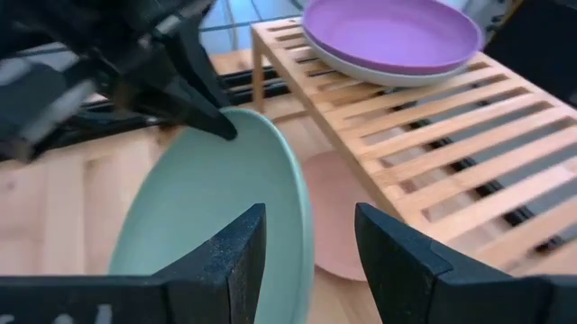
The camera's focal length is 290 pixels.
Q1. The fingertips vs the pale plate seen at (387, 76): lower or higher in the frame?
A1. Lower

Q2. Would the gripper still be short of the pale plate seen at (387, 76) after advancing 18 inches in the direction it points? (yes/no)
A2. No

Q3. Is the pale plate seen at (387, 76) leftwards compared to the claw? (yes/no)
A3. No

